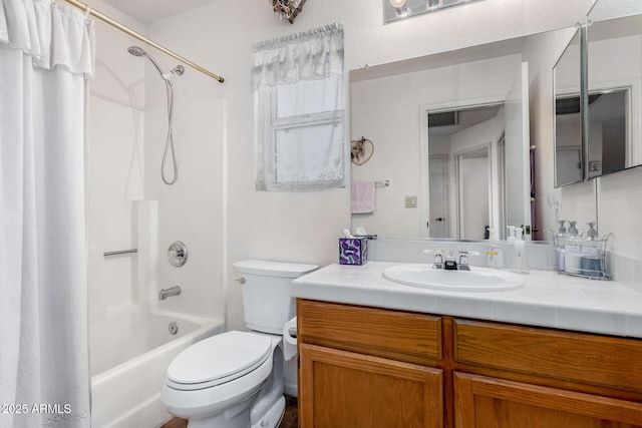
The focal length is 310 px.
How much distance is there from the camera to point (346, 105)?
170 cm

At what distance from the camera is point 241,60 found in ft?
6.55

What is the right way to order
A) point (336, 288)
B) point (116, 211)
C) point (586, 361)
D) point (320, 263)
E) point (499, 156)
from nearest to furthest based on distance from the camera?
point (586, 361) → point (336, 288) → point (499, 156) → point (320, 263) → point (116, 211)

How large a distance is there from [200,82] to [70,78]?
97 centimetres

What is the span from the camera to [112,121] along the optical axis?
6.98 feet

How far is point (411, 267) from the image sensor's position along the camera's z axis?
1.38m

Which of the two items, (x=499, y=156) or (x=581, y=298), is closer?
(x=581, y=298)

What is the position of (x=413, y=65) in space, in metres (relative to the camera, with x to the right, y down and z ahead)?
(0.47, -0.75, 1.56)

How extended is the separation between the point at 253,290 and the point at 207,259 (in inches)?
21.2

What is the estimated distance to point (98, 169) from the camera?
6.71ft

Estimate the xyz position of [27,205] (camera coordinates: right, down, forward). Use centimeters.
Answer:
(-105, -3, 111)

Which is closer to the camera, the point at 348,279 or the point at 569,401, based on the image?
the point at 569,401

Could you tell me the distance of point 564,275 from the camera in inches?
47.8

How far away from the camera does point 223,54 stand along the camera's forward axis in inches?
80.7

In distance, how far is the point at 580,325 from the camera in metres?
0.82

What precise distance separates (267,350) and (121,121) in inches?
74.3

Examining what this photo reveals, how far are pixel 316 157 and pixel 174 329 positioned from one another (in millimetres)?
1472

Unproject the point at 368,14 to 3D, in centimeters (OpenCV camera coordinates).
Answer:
(25, -106, 163)

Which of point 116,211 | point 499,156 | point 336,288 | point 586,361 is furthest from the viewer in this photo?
point 116,211

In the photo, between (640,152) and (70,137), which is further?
(70,137)

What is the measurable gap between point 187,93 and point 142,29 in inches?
27.6

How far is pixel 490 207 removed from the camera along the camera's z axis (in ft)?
4.75

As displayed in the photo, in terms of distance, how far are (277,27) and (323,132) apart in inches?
29.2
